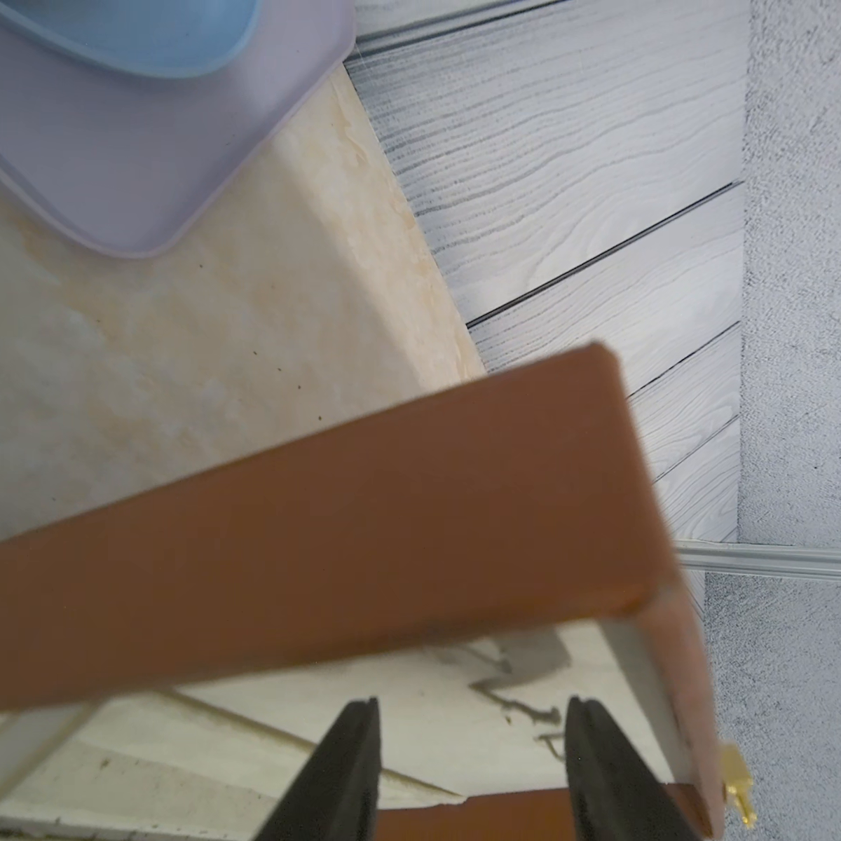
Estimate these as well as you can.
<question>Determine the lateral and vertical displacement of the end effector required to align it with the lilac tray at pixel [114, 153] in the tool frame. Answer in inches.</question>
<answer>Left 5.5 inches and up 4.0 inches.</answer>
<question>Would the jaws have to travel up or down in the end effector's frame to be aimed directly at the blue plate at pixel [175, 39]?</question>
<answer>Up.</answer>
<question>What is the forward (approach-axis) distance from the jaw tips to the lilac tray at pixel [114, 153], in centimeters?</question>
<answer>About 15.8 centimeters.</answer>
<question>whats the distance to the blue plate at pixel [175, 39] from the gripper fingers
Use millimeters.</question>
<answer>About 266 millimeters.</answer>
